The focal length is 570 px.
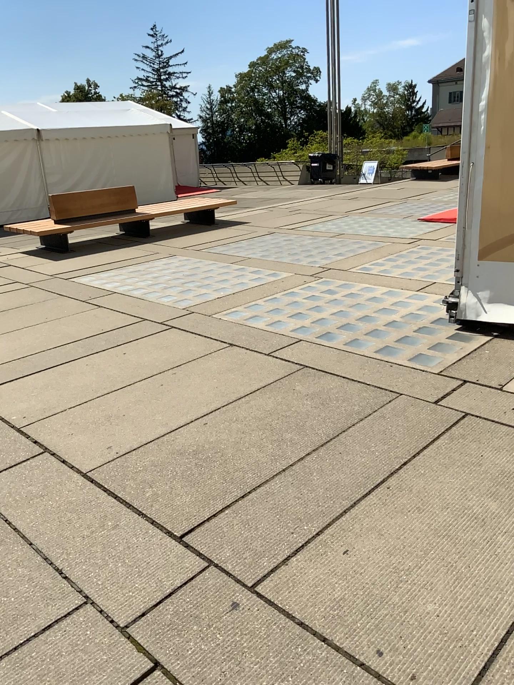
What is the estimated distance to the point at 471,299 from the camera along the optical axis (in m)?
4.25

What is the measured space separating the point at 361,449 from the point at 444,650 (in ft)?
3.98

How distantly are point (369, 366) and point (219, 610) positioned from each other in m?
2.32

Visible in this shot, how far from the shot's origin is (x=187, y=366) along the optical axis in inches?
161

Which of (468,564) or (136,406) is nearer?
(468,564)

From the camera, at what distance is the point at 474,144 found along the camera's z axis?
393cm

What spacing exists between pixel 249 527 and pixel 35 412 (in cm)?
182

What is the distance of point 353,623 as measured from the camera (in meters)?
1.83

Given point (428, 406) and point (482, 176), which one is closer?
point (428, 406)

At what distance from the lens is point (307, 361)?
13.6 ft

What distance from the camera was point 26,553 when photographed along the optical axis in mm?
2246

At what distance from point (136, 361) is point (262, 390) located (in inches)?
43.9

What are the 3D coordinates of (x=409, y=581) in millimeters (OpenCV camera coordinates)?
(543, 868, 2010)

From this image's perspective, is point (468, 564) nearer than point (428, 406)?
Yes

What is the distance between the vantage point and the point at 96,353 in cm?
450

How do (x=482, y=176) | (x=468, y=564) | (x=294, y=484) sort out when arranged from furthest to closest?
(x=482, y=176), (x=294, y=484), (x=468, y=564)

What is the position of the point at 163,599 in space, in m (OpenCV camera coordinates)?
(-0.32, 0.92, 1.99)

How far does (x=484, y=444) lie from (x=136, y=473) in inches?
68.3

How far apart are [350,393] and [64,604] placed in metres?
2.07

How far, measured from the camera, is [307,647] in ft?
5.71

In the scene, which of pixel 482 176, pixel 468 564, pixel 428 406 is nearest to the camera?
pixel 468 564

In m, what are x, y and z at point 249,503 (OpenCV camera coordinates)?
(-0.03, 0.73, 2.49)

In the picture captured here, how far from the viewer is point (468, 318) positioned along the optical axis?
4.30 meters
